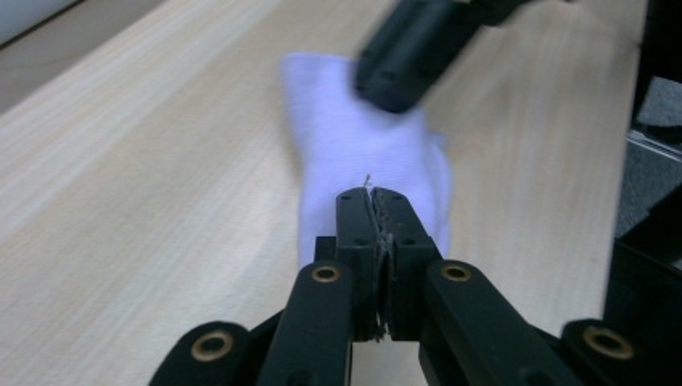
Question: depth of the cloth
(in cm)
Don't guess: give "unknown" if it isn't shown.
Answer: 10.2 centimeters

Question: From the camera, how far is point x=282, y=235 in cm?
Answer: 12.9 centimeters

